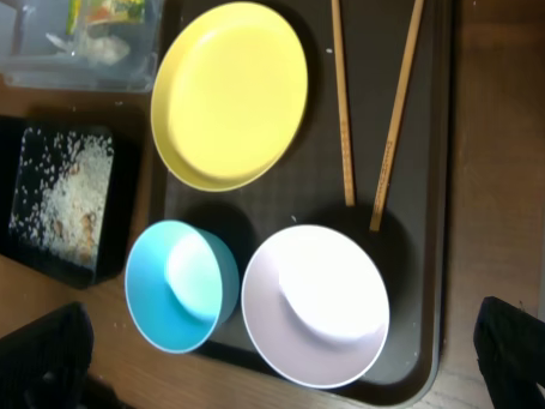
Along the tool axis, the light blue bowl at column 176, row 324 sits beyond the tool tip by 0.225 m.
To line the gripper up with the black tray at column 294, row 197, it needs to move 0.015 m right.
Measured from the camera, the black tray at column 294, row 197 is 0.353 m away.
